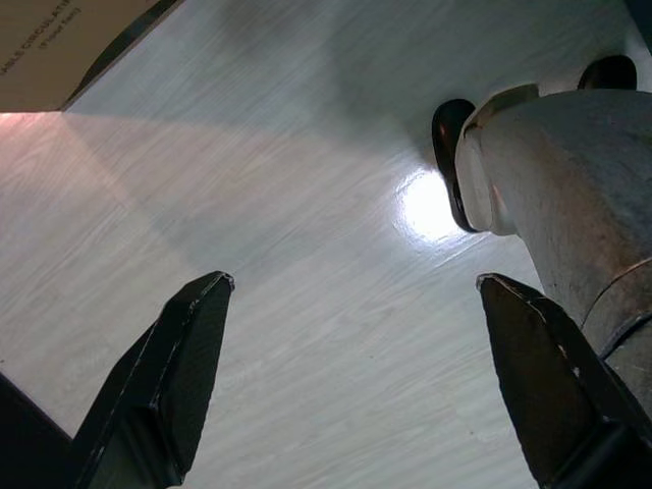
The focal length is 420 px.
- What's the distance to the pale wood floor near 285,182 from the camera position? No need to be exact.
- roughly 613 millimeters
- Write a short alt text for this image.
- An open black gripper above a pale, streaked surface, with a rounded grey object at the right.
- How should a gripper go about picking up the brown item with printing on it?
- Grip it gently by an edge, without crushing it.
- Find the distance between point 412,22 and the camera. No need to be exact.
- roughly 533 millimeters
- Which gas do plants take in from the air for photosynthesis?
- Carbon dioxide
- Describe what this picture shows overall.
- Two dark gripper fingers reach in from the bottom over a pale, streaky surface with a wood-grain look. A bulky, rounded grey-brown object with black parts at its end comes in from the right, and the corner of a brown printed item shows at the top left. A bright spot of light reflects off the surface.
